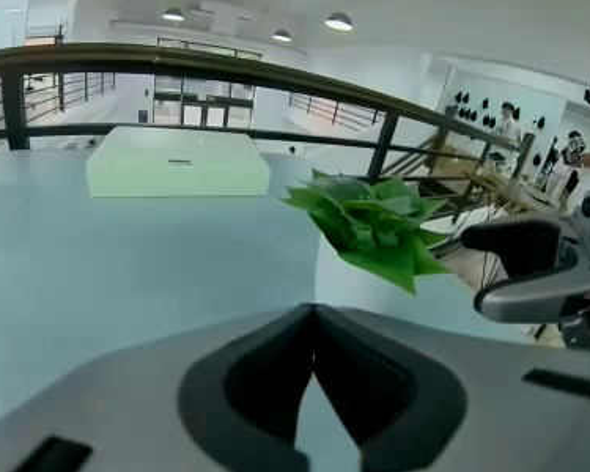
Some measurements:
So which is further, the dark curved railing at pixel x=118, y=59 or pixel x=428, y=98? Pixel x=428, y=98
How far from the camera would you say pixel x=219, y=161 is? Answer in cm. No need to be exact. Roughly 40 cm
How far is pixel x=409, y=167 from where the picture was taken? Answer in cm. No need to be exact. Roughly 340 cm
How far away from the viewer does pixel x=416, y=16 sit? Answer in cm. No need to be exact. Roughly 283 cm
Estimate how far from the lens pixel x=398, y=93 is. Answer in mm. Roughly 4006 mm
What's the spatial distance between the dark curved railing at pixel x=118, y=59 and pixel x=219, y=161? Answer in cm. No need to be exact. Roughly 44 cm
